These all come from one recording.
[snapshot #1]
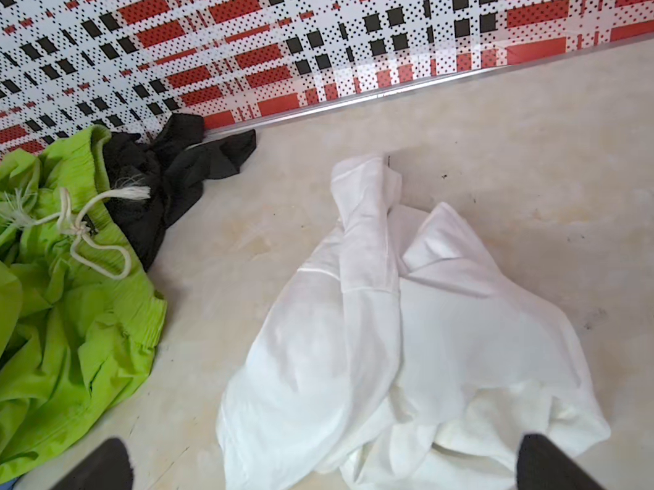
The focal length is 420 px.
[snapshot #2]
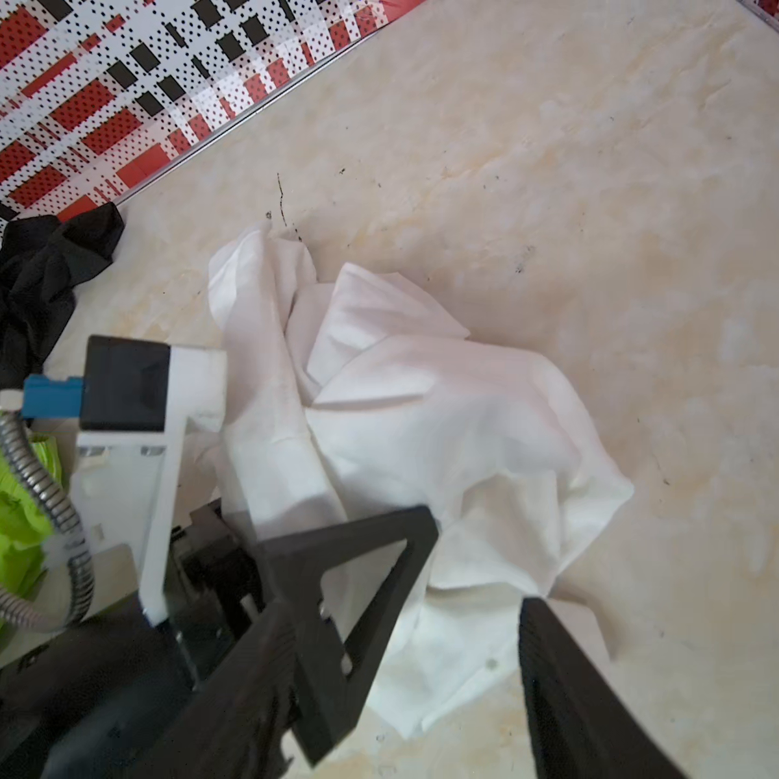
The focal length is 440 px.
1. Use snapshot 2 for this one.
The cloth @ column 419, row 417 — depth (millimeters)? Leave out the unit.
163
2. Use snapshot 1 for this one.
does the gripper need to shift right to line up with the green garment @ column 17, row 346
no
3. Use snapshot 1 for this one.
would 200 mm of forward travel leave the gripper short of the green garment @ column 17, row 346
yes
